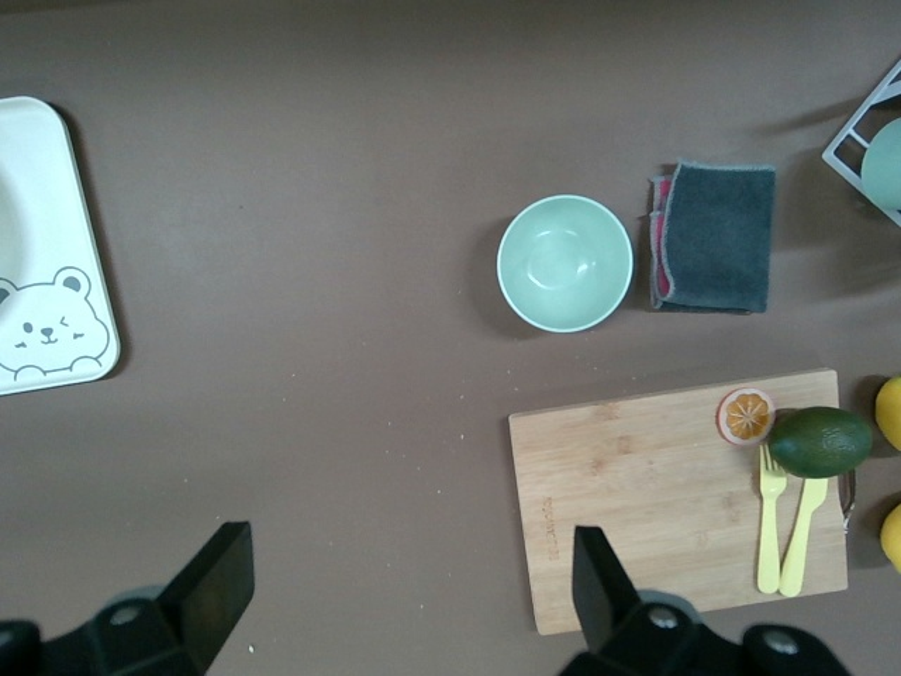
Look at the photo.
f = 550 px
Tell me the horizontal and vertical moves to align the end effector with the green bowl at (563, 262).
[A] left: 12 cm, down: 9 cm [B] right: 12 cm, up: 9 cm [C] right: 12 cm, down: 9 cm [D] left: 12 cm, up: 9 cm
[B]

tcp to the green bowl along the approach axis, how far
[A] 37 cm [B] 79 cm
[A]

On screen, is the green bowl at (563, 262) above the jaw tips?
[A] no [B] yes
[B]

